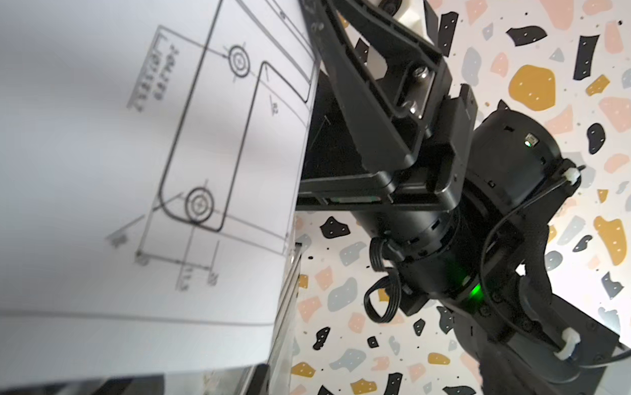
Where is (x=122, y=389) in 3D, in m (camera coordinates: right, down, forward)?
(-0.044, 0.040, 0.080)

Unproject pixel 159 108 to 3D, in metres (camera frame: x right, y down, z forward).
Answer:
(-0.032, -0.017, 0.068)

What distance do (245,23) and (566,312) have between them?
215mm

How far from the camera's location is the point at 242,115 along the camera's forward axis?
0.092 meters

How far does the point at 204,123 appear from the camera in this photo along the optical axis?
8.0 cm

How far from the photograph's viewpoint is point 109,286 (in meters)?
0.067

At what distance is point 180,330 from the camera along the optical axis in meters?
0.081

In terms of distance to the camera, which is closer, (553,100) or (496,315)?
(496,315)

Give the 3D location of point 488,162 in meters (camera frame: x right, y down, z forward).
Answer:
(0.108, -0.021, 0.207)

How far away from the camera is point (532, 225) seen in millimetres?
202

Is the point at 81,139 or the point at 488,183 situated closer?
the point at 81,139

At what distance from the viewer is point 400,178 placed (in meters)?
0.147

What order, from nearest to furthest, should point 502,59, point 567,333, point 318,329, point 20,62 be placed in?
1. point 20,62
2. point 567,333
3. point 502,59
4. point 318,329

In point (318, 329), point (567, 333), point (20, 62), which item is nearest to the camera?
point (20, 62)

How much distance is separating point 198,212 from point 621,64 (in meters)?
0.573

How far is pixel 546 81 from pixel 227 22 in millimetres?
492

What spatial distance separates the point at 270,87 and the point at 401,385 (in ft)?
1.860

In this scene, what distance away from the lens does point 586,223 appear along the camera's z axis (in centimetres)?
48.0

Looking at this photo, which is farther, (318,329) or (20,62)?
(318,329)

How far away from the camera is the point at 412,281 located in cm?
21.8

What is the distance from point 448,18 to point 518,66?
0.111 meters

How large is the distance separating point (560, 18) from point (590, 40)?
50 mm

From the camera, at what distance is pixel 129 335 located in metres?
0.072
